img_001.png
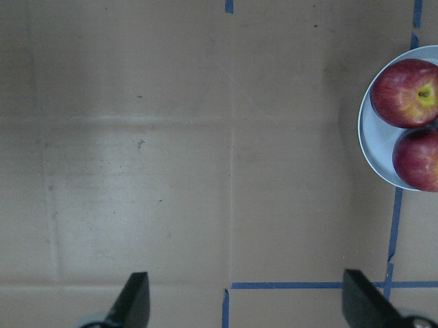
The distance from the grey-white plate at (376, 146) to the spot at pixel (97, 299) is 443 mm.
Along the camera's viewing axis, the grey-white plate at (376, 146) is 413 mm out.
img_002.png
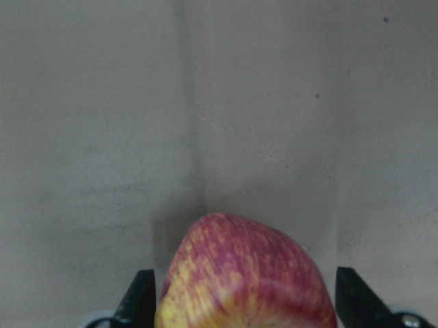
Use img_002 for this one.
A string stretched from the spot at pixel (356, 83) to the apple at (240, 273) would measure 107 mm.
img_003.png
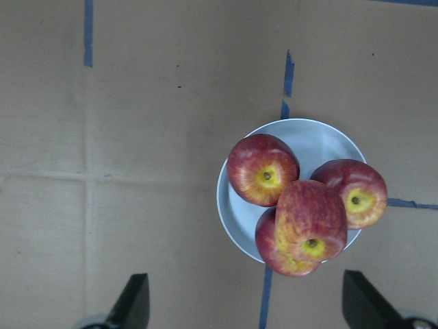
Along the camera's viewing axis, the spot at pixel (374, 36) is 358 mm out.
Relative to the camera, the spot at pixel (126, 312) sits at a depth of 113 mm.
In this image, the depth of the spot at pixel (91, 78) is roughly 371 mm.
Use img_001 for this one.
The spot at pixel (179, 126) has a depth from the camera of 415 mm.
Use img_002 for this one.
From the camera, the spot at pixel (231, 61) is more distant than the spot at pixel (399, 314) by 43 mm.
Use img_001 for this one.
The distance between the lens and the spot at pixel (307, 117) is 414 mm.
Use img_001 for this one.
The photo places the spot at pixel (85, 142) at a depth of 417 mm.
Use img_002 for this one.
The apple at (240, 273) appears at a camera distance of 103 mm.
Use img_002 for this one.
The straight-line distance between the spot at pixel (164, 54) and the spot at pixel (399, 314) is 140 mm.
